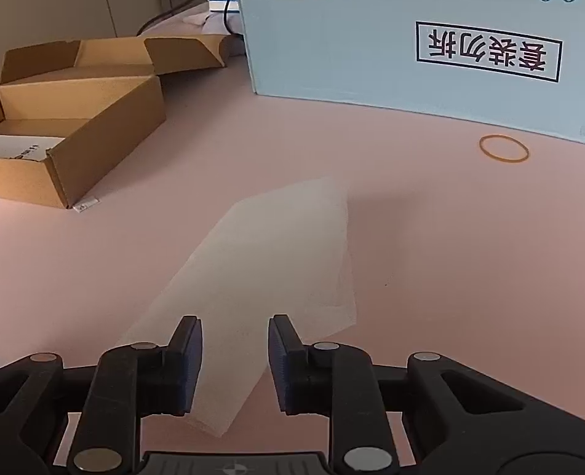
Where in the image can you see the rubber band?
[504, 149]

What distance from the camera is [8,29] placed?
138.9 centimetres

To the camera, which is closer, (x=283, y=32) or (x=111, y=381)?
(x=111, y=381)

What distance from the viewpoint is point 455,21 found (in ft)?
1.108

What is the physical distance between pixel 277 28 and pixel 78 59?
393 mm

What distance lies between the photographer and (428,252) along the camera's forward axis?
265 millimetres

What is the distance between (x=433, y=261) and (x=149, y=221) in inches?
7.53

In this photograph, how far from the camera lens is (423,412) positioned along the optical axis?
79mm

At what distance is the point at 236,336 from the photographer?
22.2 centimetres

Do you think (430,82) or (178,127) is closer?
(430,82)

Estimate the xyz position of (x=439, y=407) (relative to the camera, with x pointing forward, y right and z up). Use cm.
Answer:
(7.2, 2.6, -2.9)

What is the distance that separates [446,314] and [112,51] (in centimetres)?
59.3

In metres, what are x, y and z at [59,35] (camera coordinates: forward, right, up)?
(1.642, -0.974, 0.869)

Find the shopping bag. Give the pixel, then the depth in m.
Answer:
[276, 273], 0.239 m

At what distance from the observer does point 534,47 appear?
31.9 cm

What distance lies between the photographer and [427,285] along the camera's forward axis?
245 millimetres

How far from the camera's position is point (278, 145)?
1.242 feet

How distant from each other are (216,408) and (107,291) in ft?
0.358
